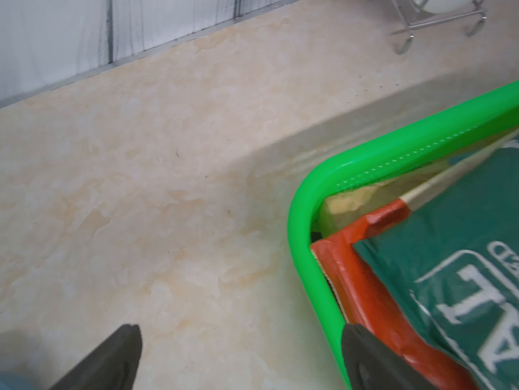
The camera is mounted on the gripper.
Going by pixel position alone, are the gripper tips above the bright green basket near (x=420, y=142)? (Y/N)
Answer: N
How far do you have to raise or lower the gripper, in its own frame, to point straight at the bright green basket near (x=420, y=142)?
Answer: up 48 mm
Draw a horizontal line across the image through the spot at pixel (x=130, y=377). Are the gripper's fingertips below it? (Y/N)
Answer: N
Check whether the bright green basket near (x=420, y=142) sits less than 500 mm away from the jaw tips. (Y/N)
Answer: Y
